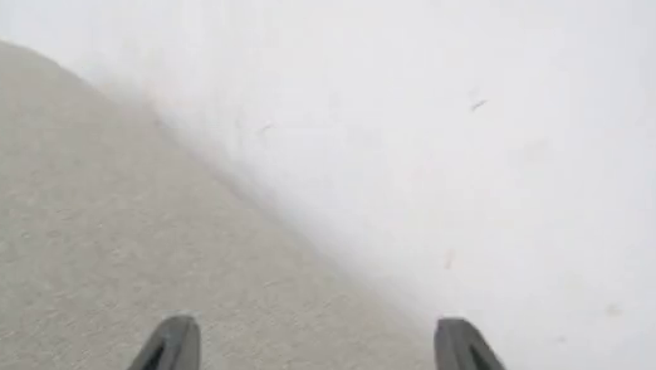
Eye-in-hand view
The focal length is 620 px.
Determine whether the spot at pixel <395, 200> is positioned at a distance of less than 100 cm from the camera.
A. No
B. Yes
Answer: B
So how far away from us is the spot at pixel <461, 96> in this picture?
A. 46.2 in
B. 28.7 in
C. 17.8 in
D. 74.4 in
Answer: C
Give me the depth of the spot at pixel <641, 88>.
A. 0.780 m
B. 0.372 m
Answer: B
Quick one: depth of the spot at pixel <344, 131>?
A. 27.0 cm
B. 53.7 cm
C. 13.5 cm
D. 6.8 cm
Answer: B
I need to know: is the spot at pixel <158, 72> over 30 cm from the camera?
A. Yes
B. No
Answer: A
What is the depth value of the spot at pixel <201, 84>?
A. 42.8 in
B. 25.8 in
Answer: B
